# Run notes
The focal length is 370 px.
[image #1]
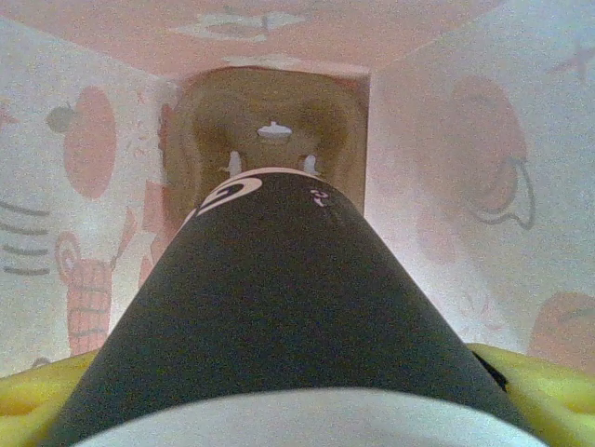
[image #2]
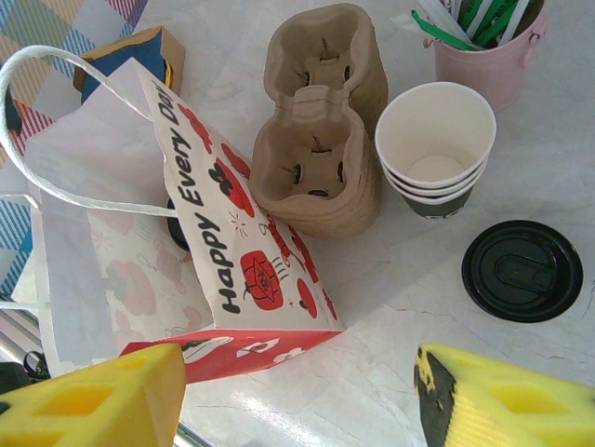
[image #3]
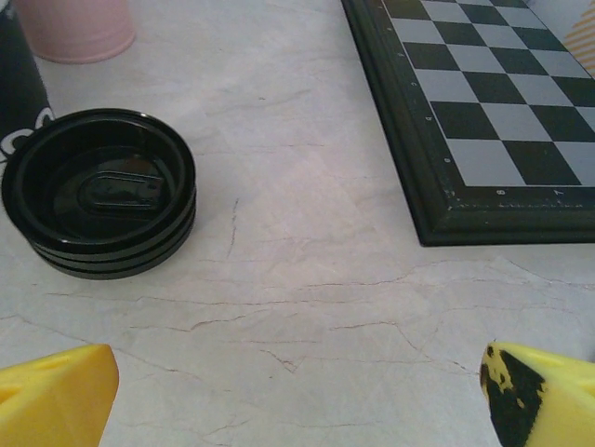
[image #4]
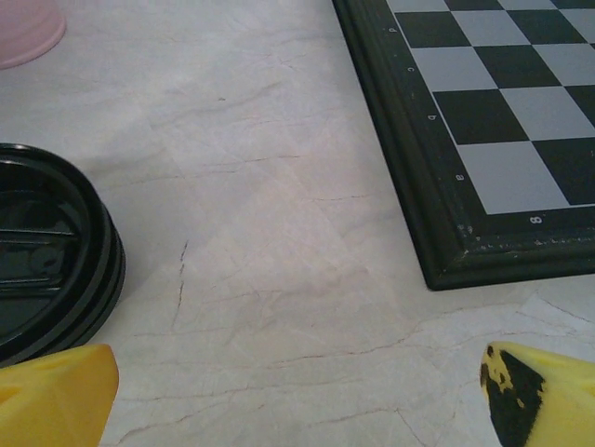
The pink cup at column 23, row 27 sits 24cm from the camera.
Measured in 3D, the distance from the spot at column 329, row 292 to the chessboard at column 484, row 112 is 13cm.
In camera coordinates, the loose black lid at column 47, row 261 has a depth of 15cm.
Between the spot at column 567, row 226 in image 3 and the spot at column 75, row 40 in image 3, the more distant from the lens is the spot at column 75, row 40 in image 3.
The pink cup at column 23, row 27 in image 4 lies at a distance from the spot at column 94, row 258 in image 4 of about 21cm.
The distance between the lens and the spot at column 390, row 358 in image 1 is 5cm.
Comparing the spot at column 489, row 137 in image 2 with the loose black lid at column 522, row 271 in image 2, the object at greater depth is the loose black lid at column 522, row 271 in image 2.
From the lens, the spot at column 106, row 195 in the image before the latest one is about 20cm away.
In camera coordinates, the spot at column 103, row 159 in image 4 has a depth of 22cm.
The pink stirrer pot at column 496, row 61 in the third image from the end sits 33cm from the camera.
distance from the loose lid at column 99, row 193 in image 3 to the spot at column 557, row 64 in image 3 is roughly 38cm
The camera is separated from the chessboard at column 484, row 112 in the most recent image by 19cm.
